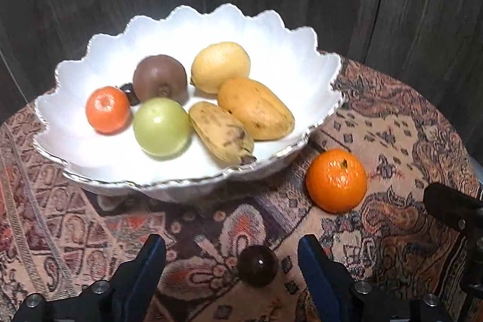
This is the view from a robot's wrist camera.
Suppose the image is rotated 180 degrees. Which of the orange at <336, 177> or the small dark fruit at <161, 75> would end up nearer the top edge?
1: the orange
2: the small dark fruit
1: the orange
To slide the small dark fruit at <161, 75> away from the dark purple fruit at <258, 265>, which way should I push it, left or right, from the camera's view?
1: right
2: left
2: left
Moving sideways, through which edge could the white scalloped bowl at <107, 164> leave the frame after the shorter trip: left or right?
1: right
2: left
2: left
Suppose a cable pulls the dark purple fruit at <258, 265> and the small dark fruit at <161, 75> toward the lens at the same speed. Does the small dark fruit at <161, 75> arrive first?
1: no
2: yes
1: no
